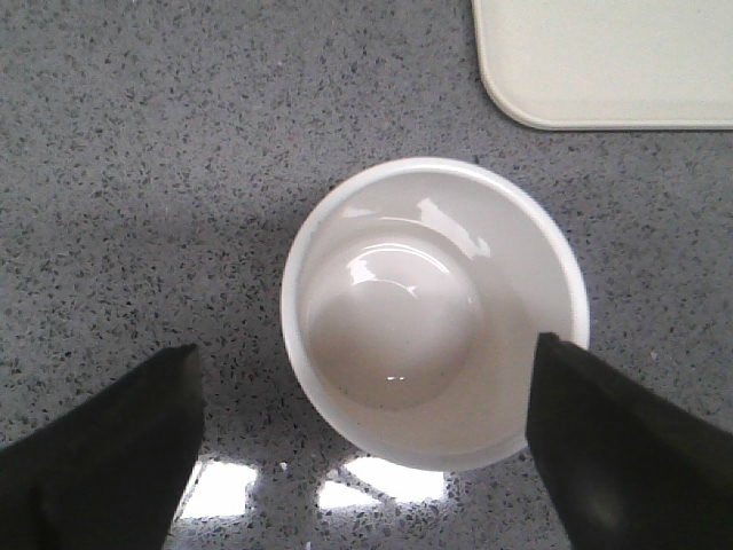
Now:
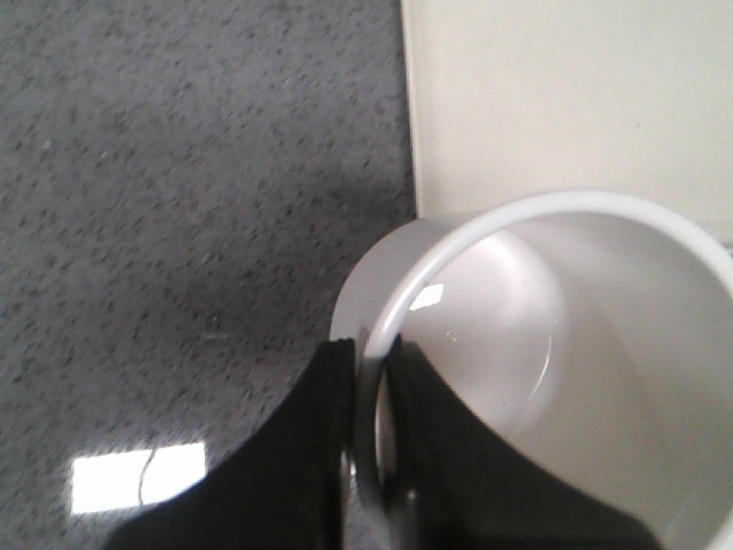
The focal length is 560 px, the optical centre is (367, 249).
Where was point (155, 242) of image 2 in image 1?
[228, 83]
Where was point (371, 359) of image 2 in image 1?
moved
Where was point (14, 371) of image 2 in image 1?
[90, 189]
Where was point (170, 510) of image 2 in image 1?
on the gripper
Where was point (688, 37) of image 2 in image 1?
out of view
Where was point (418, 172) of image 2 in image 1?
[484, 28]
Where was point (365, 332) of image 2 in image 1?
moved
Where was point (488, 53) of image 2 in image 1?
out of view
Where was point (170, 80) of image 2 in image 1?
out of view
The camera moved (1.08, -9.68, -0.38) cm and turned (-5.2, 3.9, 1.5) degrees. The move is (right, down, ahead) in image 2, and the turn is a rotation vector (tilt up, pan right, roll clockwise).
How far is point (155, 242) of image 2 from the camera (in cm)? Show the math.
Same point in image 1: (228, 83)
Lens distortion: small
With the camera's turn undone = (228, 83) rotated by (5.2, -3.9, -1.5) degrees = (176, 26)
Disparity in y = 26 − 242 = -216 px
Pixels from centre = 26 − 249 = -223 px
Depth = (focal length × move down − pixels from centre × move ahead) / disparity = (560 × (-9.68) − (-223) × (-0.38)) / (-216) = (-5420.8 − 84.74) / (-216) = -5505.54 / (-216) = 25.5 cm
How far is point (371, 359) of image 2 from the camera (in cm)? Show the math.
Same point in image 1: it moved, so can't triangulate
Estimated depth ≈ 10.9 cm
